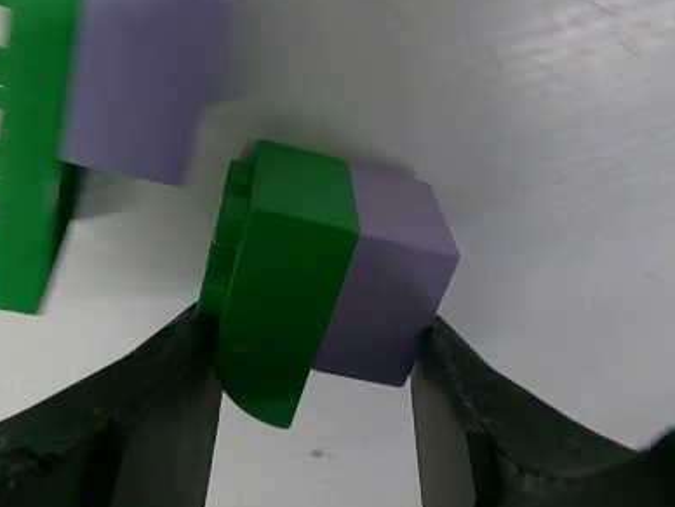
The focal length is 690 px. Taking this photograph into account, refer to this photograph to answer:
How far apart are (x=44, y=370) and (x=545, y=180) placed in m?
0.130

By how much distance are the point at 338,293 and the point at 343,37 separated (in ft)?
0.162

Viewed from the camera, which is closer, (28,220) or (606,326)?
(28,220)

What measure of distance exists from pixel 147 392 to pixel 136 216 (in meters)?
0.062

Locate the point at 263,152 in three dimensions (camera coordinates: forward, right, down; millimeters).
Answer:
(135, -15, -20)

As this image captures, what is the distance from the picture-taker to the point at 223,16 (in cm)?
9.7

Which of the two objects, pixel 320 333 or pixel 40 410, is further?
pixel 320 333

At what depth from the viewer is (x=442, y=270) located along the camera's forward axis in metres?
0.122

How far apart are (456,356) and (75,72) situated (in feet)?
0.239

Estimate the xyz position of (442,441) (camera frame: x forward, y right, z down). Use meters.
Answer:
(0.101, 0.015, 0.028)

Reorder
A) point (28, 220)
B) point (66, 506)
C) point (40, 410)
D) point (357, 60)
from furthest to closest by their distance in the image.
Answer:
point (357, 60)
point (28, 220)
point (40, 410)
point (66, 506)

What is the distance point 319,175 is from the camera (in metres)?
0.133

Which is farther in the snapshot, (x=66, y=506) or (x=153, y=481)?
(x=153, y=481)

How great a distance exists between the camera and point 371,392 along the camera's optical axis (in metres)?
0.190

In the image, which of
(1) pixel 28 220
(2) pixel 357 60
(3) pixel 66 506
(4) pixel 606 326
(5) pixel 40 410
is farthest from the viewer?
(4) pixel 606 326

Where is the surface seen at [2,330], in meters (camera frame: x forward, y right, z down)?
(0.162, -0.079, 0.018)

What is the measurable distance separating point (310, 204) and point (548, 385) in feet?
0.367

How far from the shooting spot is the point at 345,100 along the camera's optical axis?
5.46 inches

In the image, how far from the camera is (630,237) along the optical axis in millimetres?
169

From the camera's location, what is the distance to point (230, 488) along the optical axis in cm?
20.7

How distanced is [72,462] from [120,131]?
0.054 m

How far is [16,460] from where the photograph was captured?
0.064 meters

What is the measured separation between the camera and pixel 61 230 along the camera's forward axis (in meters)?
0.123
